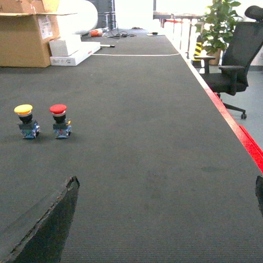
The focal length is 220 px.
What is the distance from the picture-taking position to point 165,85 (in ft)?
2.990

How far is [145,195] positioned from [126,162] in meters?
0.100

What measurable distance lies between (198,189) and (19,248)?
368 mm

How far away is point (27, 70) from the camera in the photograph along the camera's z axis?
1.127 m

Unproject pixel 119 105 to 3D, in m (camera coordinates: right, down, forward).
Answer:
(-0.039, -0.086, 0.744)

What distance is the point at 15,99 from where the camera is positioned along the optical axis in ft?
2.636

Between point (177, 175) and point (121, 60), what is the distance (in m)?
1.026

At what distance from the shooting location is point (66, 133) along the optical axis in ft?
1.799

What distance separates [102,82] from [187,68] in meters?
0.476

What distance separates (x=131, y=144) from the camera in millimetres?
526

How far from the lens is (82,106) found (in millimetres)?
736

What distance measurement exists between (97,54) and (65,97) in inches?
28.23

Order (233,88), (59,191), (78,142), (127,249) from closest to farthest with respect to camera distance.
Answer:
(59,191) < (127,249) < (78,142) < (233,88)

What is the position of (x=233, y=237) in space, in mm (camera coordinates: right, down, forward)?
(148, 156, 307)

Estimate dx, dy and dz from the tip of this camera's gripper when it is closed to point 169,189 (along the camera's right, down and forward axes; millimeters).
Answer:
(52, 81, 293)

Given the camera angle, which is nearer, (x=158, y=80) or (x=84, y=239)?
(x=84, y=239)

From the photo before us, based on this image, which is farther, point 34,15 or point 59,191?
point 34,15

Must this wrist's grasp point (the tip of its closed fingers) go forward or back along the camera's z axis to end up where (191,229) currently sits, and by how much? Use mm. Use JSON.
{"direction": "forward", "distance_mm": 222}

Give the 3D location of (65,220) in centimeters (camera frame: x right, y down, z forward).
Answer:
(-2.6, 3.6, 8.9)

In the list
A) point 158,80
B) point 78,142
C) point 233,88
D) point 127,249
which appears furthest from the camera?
point 233,88

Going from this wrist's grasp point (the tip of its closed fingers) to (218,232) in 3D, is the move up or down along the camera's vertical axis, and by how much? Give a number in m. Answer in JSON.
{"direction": "down", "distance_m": 0.125}

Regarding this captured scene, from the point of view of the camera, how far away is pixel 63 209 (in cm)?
8.6

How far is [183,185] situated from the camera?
0.402m

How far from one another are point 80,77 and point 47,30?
0.355m

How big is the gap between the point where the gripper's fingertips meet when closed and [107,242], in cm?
25.5

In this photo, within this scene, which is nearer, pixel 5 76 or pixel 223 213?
pixel 223 213

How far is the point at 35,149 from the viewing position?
0.516 meters
